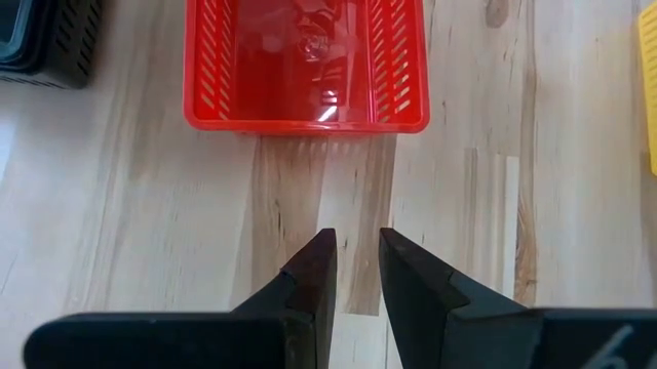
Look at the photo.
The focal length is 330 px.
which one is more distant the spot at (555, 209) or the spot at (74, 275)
the spot at (555, 209)
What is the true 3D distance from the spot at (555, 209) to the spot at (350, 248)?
14.3 centimeters
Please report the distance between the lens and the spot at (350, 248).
20.2 centimeters
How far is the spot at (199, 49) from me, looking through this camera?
15.5 centimeters
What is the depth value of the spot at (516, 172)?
22.3 centimeters
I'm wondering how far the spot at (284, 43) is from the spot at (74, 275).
18.4 centimeters
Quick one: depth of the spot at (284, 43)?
21.5 centimeters
